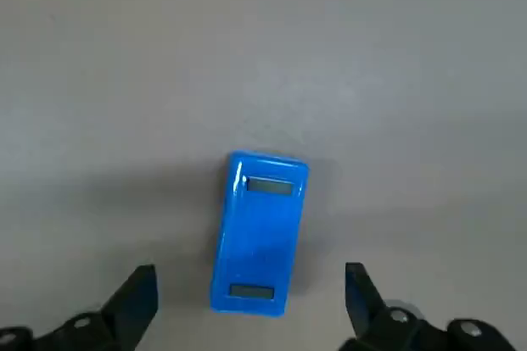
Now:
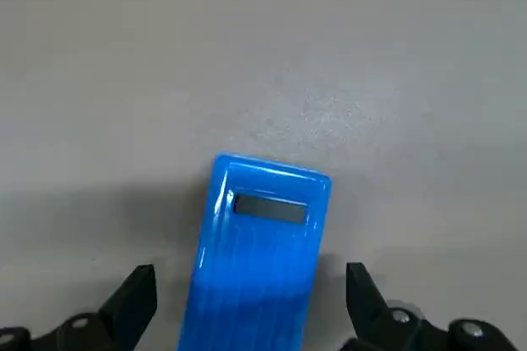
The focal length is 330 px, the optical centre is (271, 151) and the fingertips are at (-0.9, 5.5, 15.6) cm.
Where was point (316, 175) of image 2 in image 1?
[299, 163]
